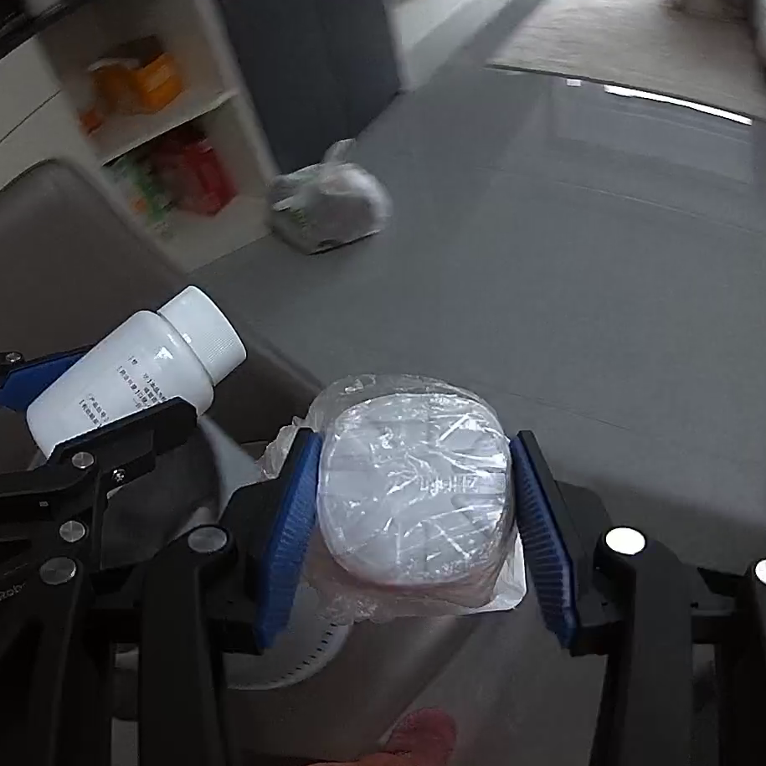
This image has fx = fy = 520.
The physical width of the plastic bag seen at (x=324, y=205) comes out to 0.34 m.
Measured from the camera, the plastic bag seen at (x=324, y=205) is 1.44 m away.
